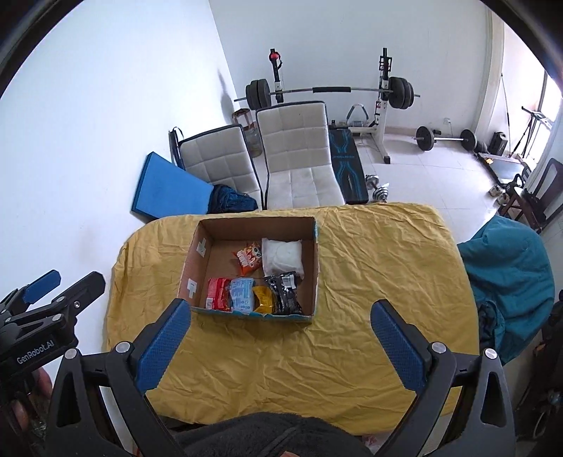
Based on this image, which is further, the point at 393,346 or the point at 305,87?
the point at 305,87

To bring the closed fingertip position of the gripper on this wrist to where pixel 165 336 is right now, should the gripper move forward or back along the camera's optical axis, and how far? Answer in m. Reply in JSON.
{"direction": "back", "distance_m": 0.046}

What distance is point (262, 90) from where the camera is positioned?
1.468 m

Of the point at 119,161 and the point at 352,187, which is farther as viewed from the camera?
the point at 352,187

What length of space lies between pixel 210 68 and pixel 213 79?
108 mm

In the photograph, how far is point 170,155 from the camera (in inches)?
38.26

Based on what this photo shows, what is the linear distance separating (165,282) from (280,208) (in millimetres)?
689

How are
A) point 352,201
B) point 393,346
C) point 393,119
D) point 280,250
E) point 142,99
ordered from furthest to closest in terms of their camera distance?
point 393,119 > point 352,201 > point 142,99 > point 280,250 > point 393,346

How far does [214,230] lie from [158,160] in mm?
510

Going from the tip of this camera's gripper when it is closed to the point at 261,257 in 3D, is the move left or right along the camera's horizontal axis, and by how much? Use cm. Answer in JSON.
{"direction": "left", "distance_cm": 5.5}

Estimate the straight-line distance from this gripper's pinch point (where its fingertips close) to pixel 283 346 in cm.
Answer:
41.6

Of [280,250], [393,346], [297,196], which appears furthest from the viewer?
[297,196]

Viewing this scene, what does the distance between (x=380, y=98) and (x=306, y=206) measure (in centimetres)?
139.3

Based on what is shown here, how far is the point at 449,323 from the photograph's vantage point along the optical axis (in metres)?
0.406

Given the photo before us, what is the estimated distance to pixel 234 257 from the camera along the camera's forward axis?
24.69 inches

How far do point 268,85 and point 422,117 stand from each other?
167.7 centimetres

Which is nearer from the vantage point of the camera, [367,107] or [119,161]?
[119,161]

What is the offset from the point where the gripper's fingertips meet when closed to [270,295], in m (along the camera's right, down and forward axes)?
(-0.029, 0.110, 0.399)

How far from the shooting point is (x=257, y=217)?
56.4 cm

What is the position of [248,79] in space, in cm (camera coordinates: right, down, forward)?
(-31.9, -154.6, 170.5)

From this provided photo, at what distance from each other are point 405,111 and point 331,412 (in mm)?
2527

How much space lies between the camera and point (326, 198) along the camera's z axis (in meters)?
1.101

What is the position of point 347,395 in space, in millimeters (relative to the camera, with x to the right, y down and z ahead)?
(151, 365, 385)

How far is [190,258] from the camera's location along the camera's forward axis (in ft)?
1.790

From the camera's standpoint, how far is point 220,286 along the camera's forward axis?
550 mm

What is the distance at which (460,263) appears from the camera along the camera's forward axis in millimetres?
479

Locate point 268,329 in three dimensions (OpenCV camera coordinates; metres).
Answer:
(-0.032, 0.231, 0.507)
